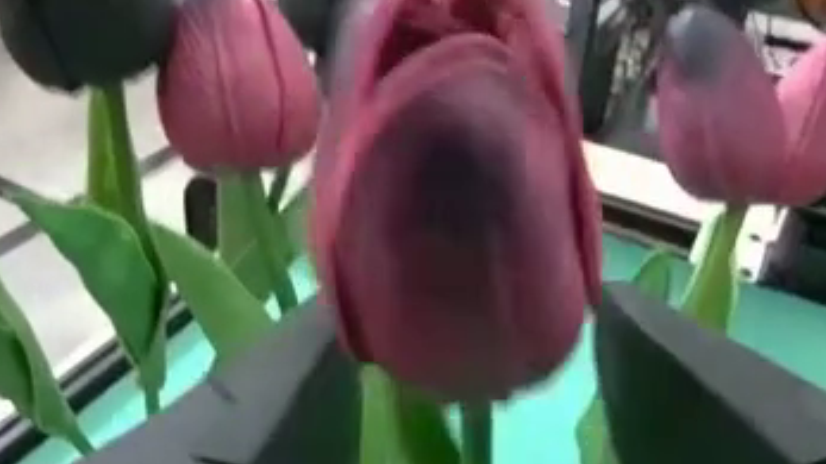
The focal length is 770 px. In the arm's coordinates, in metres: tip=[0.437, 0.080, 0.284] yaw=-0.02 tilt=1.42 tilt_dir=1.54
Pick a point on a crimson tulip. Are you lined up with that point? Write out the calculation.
Crimson tulip: pixel (455, 205)
Spot straight below the gripper: (487, 321)
Error right in the image ≈ -0.007 m
Error up in the image ≈ -0.012 m, after correcting for the viewing angle (in raw pixels, the point is above the landing spot)
Image right, in the arm's axes = (cos(yaw), sin(yaw)) = (cos(-0.02), sin(-0.02)) = (1.000, -0.020)
Image up, in the arm's axes = (-sin(yaw), cos(yaw)) = (0.020, 1.000)
Move = error right × image right + error up × image up = -0.007 × (1.000, -0.020) + (-0.012) × (0.020, 1.000) = (-0.007, -0.012) m
Target = tip + move = (0.437, 0.080) + (-0.007, -0.012) = (0.430, 0.068) m
Distance to move = √((-0.007)² + (-0.012)²) = 0.014 m
Lined up (within 0.02 m)? 0.014 < 0.02, so yes
